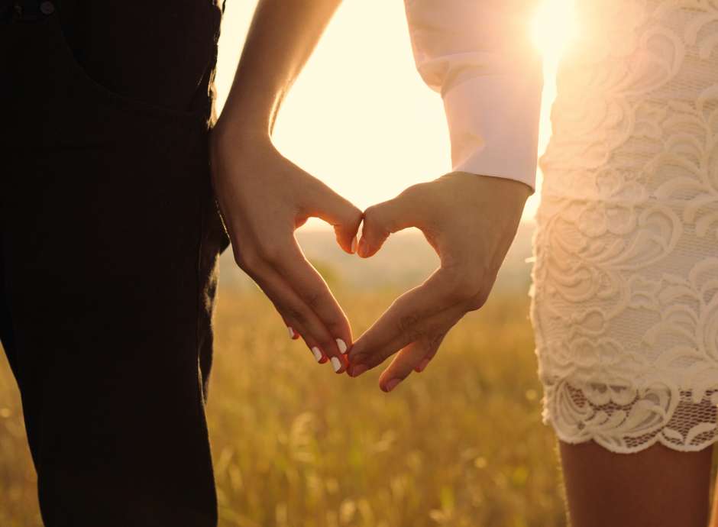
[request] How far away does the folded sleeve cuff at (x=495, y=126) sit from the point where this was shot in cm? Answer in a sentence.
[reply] The folded sleeve cuff at (x=495, y=126) is at a depth of 75.3 centimetres.
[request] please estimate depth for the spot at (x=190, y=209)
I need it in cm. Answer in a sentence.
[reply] The spot at (x=190, y=209) sits 73.0 centimetres from the camera.
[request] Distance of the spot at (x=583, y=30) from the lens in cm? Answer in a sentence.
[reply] The spot at (x=583, y=30) lies at roughly 86.3 centimetres from the camera.
